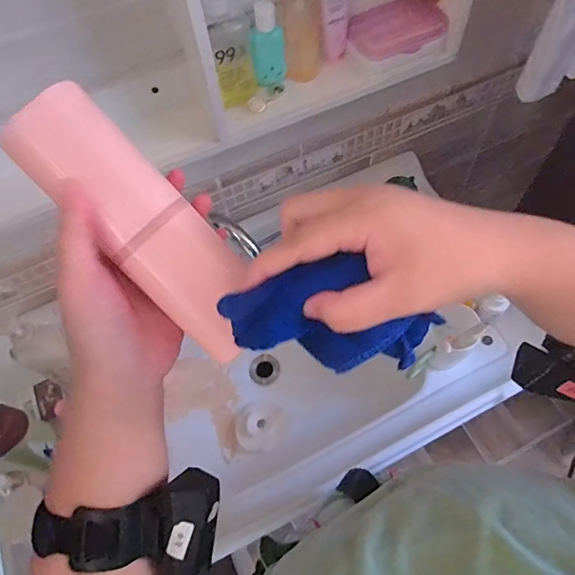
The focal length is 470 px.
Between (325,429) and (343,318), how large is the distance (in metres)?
0.631

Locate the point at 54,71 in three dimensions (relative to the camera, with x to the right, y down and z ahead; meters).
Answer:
(-0.259, -0.240, 0.527)

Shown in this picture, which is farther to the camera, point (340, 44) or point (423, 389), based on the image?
point (423, 389)

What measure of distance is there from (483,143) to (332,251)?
0.875 metres

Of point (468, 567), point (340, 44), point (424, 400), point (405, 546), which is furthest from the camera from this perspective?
point (424, 400)

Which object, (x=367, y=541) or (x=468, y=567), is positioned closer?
(x=468, y=567)

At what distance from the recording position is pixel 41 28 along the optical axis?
1.653ft

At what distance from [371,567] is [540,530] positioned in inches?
4.01

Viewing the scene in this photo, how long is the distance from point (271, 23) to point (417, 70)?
22.2cm

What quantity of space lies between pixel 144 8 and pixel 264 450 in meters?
0.693

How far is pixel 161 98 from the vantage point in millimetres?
576

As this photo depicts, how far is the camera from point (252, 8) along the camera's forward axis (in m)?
0.533

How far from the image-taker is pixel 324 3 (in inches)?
21.67

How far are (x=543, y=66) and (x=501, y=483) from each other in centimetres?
57.7

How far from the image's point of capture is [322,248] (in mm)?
266

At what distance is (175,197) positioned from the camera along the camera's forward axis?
322 millimetres

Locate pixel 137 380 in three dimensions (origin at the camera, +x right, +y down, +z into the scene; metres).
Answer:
(-0.097, 0.060, 0.306)

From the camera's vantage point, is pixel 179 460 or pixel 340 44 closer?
pixel 340 44

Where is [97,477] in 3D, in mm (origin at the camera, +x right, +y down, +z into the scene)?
(-119, 119, 298)

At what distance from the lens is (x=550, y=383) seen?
0.331m

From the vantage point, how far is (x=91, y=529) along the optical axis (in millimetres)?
290

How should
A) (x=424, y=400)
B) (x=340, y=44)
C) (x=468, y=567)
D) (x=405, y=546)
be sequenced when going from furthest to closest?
(x=424, y=400)
(x=340, y=44)
(x=405, y=546)
(x=468, y=567)

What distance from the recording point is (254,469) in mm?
831
